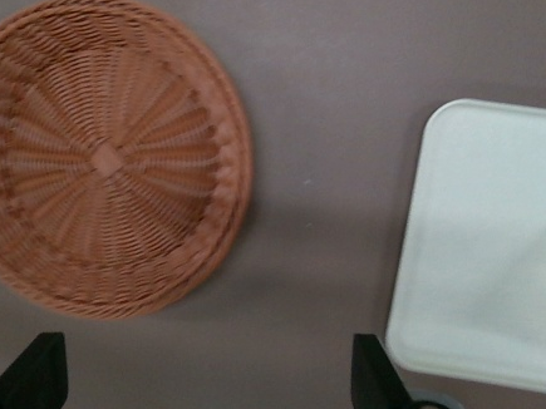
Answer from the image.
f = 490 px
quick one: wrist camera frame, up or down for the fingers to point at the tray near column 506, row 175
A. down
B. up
B

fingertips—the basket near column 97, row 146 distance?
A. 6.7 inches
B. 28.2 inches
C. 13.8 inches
C

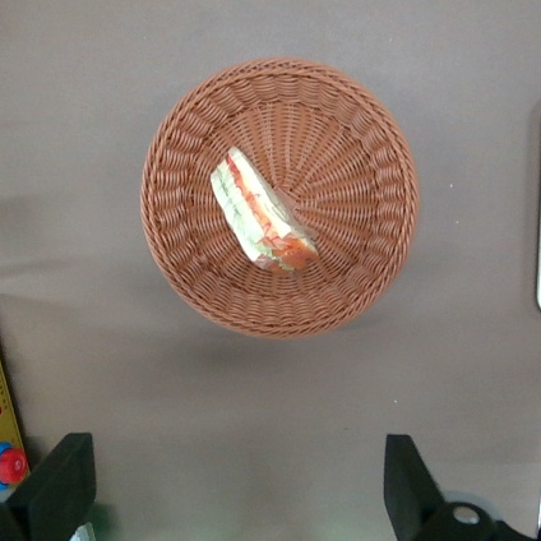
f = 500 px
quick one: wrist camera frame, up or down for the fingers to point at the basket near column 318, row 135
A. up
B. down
A

